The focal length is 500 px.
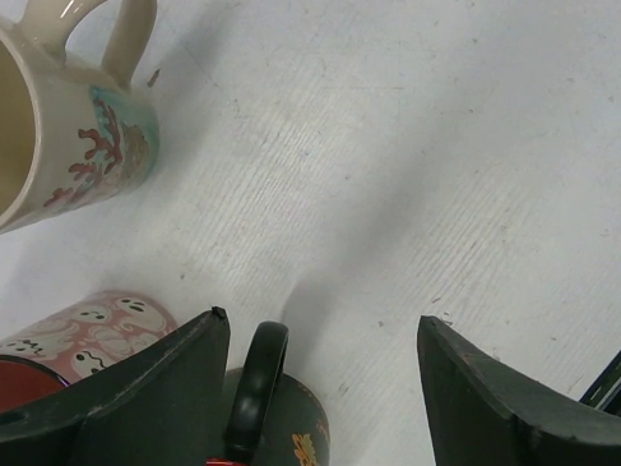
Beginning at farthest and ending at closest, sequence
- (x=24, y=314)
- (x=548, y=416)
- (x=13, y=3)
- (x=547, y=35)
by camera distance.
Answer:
1. (x=24, y=314)
2. (x=13, y=3)
3. (x=547, y=35)
4. (x=548, y=416)

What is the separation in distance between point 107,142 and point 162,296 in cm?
12.6

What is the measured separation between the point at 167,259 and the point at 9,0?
17.9cm

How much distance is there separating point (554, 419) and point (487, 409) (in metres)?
0.011

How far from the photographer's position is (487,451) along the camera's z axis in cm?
7.7

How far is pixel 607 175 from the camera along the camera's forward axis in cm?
30.0

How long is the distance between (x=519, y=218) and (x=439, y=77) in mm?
100

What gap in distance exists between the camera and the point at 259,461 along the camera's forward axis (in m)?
0.231

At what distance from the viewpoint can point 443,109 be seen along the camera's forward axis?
30.3 cm

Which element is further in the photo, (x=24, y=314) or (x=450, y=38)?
(x=24, y=314)

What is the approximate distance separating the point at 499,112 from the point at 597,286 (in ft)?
0.419

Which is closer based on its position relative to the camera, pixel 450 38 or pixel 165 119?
pixel 450 38

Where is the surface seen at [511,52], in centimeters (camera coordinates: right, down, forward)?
(11.9, -10.6, 29.6)

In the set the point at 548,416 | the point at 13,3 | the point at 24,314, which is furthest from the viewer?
the point at 24,314

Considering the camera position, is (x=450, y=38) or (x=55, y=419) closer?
(x=55, y=419)

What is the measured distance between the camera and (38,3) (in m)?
0.196

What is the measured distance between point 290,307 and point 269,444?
100 millimetres

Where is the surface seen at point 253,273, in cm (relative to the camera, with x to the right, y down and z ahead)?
(-3.7, 2.7, 32.7)

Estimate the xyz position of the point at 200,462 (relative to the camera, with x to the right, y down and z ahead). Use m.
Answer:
(-0.027, 0.057, 0.122)

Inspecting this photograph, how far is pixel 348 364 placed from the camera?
330 mm

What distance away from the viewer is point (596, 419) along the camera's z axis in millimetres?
70

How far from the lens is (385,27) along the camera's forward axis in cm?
30.0

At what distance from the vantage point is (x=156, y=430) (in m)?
0.094
